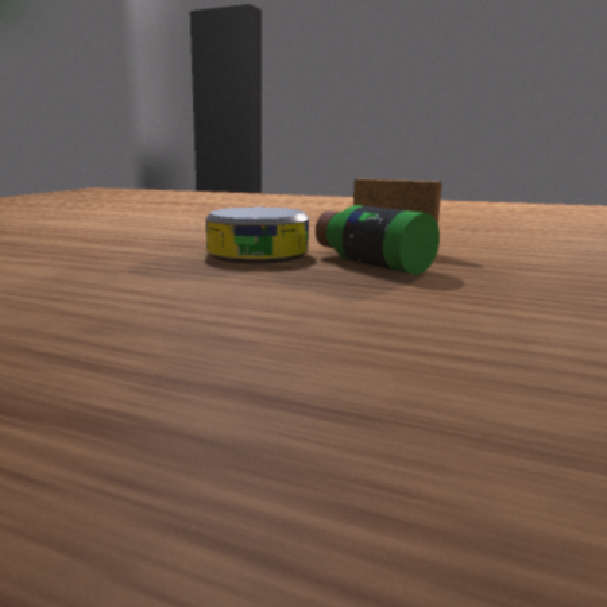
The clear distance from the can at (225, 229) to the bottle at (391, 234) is 0.6 cm.
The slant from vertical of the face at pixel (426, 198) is 0 deg.
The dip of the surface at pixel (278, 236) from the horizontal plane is 90 deg.
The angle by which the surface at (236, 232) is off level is 90 deg.
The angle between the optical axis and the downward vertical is 74 deg.
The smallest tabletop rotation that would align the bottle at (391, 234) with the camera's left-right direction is 50 deg.
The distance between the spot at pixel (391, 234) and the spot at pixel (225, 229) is 12.6 cm.
